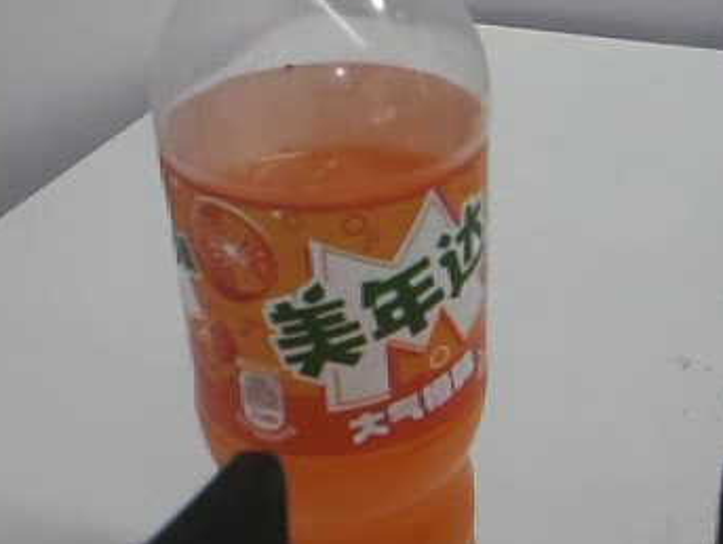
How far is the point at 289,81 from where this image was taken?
172 mm

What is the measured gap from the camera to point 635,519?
31.8cm

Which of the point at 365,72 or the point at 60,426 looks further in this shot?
the point at 60,426

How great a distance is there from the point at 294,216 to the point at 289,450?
4.8 cm

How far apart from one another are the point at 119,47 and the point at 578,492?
1.215 feet

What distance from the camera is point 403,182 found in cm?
17.0

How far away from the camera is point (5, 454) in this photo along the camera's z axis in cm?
35.3

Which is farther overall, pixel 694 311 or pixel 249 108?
pixel 694 311

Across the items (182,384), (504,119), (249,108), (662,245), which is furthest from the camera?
(504,119)

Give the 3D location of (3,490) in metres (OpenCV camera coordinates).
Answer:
(-0.108, 0.066, 0.339)

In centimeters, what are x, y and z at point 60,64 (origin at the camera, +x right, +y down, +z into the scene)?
(-15.0, -10.5, 54.1)

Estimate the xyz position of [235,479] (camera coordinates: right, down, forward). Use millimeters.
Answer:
(-13, 21, 109)

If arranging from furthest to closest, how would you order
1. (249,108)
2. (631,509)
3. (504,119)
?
(504,119) > (631,509) > (249,108)

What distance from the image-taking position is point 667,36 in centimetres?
67.1

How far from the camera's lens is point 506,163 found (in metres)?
0.521

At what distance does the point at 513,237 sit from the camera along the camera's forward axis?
462 mm

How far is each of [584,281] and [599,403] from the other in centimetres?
7.8

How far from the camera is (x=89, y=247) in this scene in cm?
46.0

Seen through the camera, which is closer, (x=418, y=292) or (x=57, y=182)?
(x=418, y=292)

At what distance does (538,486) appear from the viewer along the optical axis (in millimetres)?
332

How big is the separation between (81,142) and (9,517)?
281 millimetres

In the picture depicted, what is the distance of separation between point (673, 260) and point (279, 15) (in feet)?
1.007

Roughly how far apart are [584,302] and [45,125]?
0.291 meters
